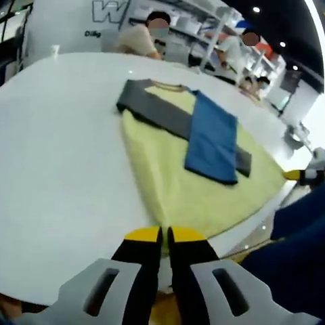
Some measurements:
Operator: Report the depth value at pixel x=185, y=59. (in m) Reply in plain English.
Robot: The camera is separated from pixel x=185, y=59 by 1.714 m.
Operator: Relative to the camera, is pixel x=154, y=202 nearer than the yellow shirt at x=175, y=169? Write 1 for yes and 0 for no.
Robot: 1
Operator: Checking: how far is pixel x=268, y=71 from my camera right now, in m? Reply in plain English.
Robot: Looking through the camera, pixel x=268, y=71 is about 2.740 m away.
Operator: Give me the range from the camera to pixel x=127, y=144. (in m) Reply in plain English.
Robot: Pixel x=127, y=144 lies at roughly 0.199 m from the camera.
